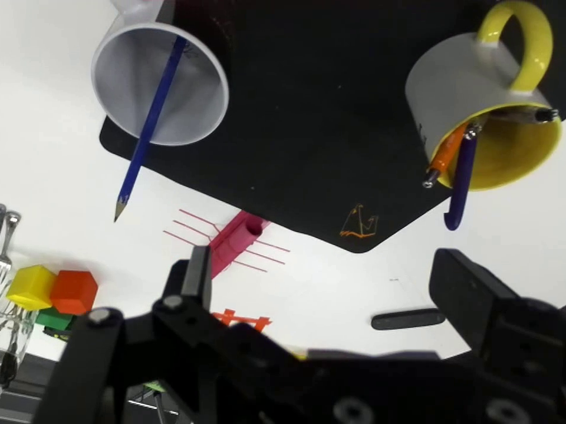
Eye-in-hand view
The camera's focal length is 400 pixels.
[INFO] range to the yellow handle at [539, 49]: 26 cm
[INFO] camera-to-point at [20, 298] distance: 57 cm
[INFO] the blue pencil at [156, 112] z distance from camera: 26 cm
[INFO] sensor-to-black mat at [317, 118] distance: 39 cm
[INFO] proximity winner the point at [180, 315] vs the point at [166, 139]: the point at [180, 315]
